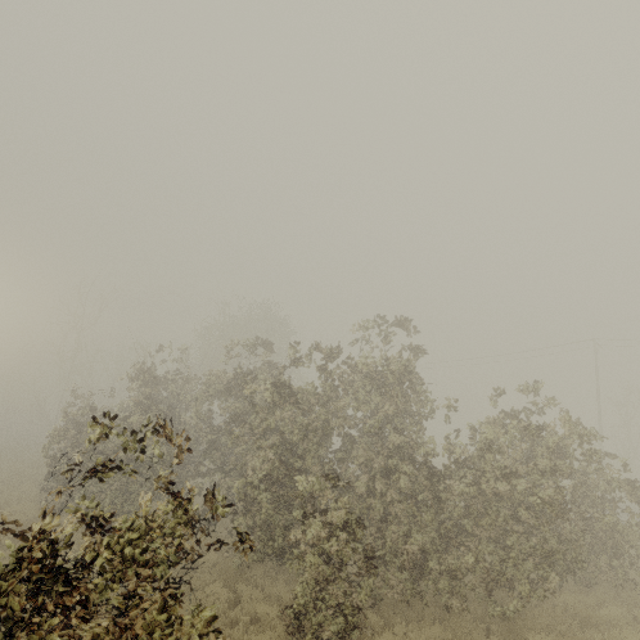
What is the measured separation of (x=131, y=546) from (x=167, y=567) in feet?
1.48

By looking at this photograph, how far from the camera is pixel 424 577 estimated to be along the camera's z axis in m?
10.1

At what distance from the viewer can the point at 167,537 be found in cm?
392

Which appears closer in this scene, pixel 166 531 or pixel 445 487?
pixel 166 531

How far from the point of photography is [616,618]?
9.77 metres

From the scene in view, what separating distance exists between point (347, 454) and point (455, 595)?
442 cm

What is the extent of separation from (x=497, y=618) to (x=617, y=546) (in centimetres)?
497

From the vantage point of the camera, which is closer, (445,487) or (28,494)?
(445,487)

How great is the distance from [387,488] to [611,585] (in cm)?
835

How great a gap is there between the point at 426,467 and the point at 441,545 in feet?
5.86

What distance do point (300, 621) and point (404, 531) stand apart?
3.16m

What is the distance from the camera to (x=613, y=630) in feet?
28.9

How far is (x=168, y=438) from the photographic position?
3672mm

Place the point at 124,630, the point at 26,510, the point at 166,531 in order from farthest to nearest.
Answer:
the point at 26,510, the point at 166,531, the point at 124,630

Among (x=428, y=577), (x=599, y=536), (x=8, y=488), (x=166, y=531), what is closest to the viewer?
(x=166, y=531)

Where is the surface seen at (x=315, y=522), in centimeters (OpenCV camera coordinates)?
(-8, 399, 797)

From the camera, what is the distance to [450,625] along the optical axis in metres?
8.75

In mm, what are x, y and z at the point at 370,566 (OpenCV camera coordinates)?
(938, 4557, 7480)

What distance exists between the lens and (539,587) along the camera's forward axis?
921 cm

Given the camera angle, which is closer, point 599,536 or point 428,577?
point 428,577

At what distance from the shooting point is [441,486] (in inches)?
395
